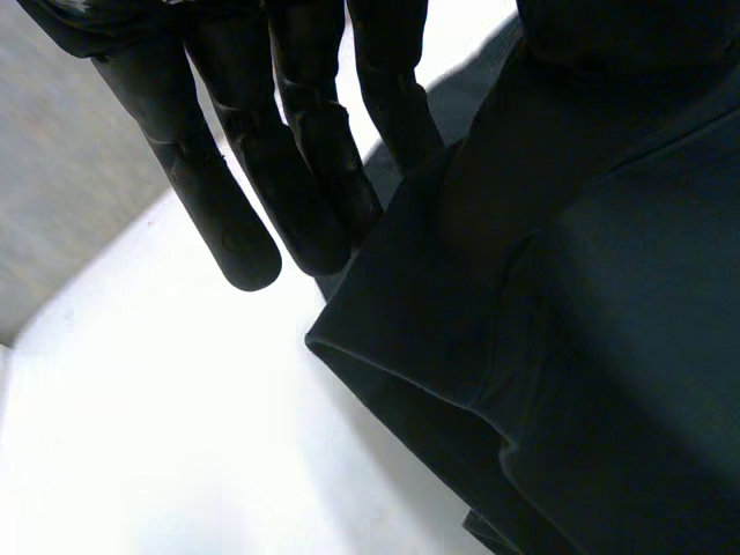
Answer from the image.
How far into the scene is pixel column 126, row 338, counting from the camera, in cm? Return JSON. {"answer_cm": 44.8}
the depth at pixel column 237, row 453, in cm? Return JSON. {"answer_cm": 28.1}
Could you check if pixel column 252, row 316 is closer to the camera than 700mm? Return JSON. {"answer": true}
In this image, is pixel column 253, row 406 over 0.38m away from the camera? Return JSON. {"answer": false}
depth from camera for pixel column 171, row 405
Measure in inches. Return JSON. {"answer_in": 13.6}
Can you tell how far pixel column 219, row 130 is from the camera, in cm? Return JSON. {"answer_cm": 63.9}
